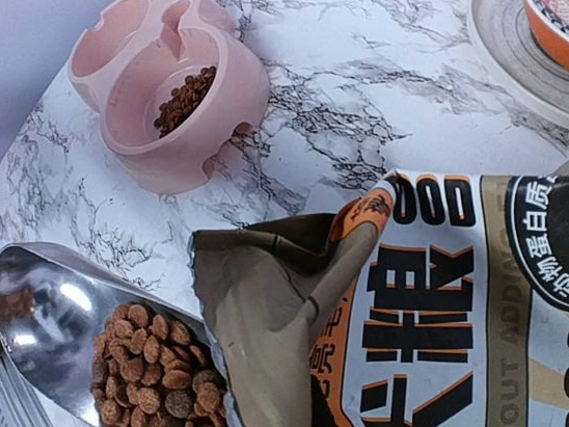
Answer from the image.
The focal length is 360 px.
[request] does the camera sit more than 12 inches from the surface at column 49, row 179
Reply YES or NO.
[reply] YES
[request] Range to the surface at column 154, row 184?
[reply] 11.4 inches
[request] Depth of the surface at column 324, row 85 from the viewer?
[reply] 11.0 inches
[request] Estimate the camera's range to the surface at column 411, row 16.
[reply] 10.7 inches
